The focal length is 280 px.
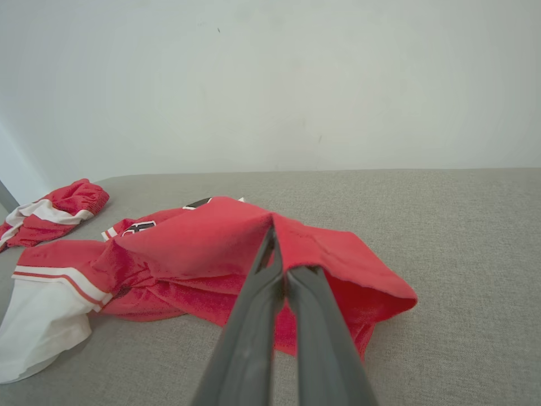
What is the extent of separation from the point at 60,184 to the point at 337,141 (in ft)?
3.51

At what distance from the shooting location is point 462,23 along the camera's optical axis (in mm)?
430

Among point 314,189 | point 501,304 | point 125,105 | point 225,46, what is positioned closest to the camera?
point 501,304

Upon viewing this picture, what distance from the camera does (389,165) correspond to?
1.926ft

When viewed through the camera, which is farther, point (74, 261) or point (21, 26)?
point (21, 26)

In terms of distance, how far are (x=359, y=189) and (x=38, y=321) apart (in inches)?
15.33

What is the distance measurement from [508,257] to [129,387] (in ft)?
1.12

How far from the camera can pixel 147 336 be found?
251 mm

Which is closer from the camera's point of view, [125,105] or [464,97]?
[464,97]

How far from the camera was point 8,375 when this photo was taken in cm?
25.3

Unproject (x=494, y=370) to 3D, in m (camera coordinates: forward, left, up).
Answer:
(0.154, -0.146, -0.109)

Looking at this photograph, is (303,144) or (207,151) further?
(207,151)

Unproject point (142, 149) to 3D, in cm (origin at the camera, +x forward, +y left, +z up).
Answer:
(85.4, 36.9, 15.4)

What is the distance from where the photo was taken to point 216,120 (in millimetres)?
706

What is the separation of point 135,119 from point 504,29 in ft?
2.76

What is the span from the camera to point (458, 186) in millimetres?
338

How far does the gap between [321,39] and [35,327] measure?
0.59 meters

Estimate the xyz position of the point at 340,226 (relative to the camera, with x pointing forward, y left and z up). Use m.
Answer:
(0.309, -0.081, -0.027)

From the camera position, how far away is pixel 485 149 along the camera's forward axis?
0.50 m

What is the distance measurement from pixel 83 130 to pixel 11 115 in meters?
0.34

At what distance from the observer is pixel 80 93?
84.0 cm

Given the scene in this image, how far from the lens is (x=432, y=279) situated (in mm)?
222

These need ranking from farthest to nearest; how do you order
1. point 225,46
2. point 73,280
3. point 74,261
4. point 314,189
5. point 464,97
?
point 225,46 → point 464,97 → point 314,189 → point 74,261 → point 73,280
